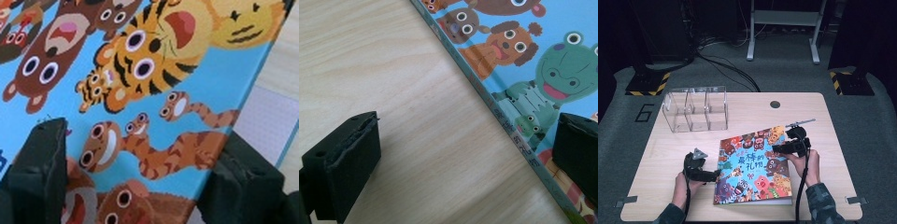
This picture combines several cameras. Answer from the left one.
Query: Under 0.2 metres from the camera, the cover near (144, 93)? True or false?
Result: True
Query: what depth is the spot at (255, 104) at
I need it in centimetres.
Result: Roughly 21.1 centimetres
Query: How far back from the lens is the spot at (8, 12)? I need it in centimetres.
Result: Roughly 20.7 centimetres
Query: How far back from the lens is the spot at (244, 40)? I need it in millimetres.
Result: Roughly 90 millimetres
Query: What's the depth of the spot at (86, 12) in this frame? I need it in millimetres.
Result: Roughly 162 millimetres
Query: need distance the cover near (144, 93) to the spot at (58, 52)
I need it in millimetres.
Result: Roughly 76 millimetres
